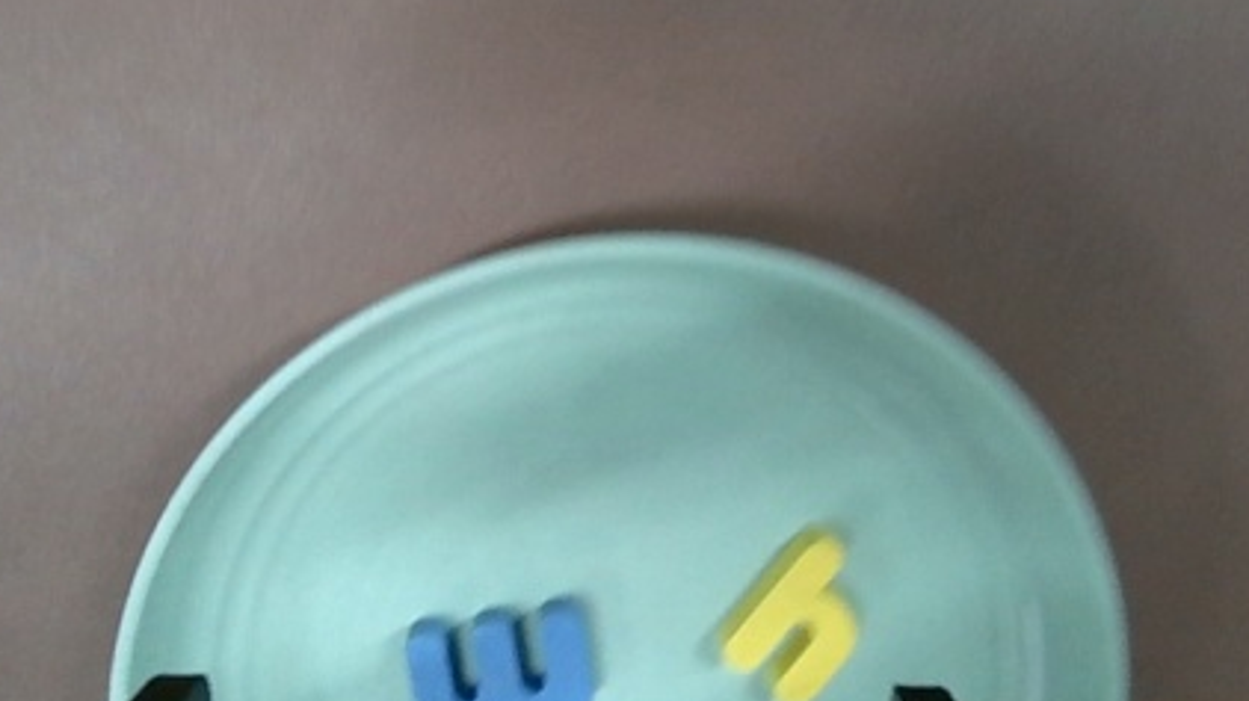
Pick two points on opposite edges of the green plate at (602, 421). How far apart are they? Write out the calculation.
Actual size ≈ 19.2 cm
Edge pixels: (125, 619), (1120, 619)
Size in pixels = 1120 − 125 = 995 px
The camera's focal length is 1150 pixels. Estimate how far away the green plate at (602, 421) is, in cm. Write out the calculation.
Distance = focal length × actual size / size in pixels = 1150 × 19.2 / 995 = 22.2 cm
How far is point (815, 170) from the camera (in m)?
0.234
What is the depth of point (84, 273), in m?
0.224
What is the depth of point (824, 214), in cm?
23.6
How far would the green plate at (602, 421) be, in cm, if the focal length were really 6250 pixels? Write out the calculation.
Distance = focal length × actual size / size in pixels = 6250 × 19.2 / 995 = 120.6 cm
